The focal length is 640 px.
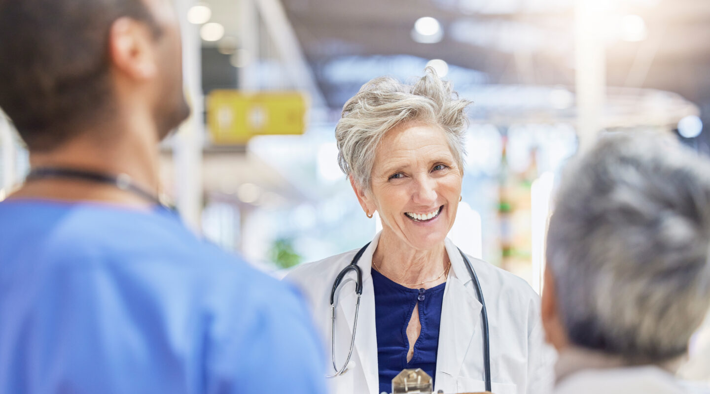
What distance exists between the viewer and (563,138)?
54.7ft

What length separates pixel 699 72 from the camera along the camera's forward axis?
17.1m

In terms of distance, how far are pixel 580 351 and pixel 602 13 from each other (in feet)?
16.3

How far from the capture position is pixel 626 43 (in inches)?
561

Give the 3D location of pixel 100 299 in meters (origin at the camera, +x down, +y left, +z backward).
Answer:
(0.11, 0.26, -0.67)

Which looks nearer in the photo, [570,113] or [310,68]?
[570,113]

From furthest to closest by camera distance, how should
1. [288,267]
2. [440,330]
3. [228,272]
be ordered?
[288,267] → [440,330] → [228,272]

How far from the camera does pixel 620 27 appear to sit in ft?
41.5

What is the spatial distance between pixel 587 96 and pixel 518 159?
2645 millimetres

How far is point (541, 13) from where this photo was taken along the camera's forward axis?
1183 centimetres

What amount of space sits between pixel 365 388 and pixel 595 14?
14.6ft

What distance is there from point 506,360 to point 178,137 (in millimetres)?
5120

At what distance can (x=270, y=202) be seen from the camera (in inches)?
1062

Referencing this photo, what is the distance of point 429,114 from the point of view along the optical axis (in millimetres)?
1896

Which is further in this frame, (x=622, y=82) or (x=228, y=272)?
(x=622, y=82)

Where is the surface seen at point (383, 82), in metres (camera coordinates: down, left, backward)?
(-0.34, -0.08, -1.93)

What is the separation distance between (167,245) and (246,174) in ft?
49.1

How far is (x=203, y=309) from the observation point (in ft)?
2.26

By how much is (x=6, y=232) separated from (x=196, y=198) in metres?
6.59

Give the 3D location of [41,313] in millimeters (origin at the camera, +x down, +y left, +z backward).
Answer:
(123, 328, -674)

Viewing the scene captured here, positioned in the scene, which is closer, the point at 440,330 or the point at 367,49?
the point at 440,330

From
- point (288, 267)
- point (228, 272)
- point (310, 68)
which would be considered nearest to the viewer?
point (228, 272)

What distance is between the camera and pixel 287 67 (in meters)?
15.0
